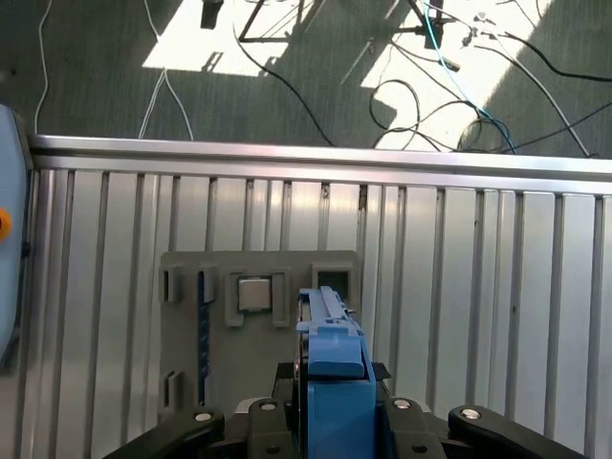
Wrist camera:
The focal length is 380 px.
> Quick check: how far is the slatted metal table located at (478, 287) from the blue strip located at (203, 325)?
The slatted metal table located at (478, 287) and the blue strip located at (203, 325) are 28.3 centimetres apart.
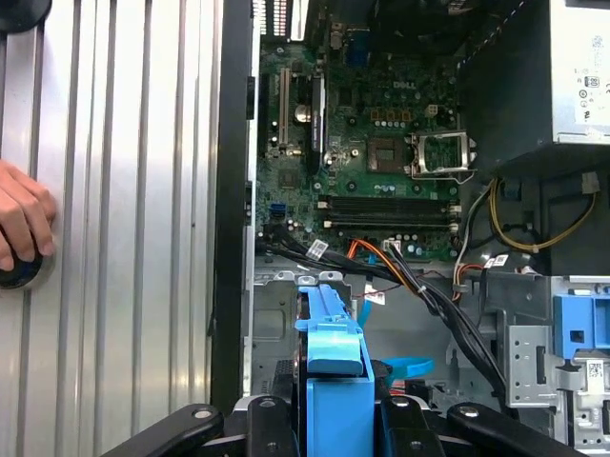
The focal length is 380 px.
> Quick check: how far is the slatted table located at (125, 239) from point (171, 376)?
The slatted table located at (125, 239) and point (171, 376) are 16.1 centimetres apart.
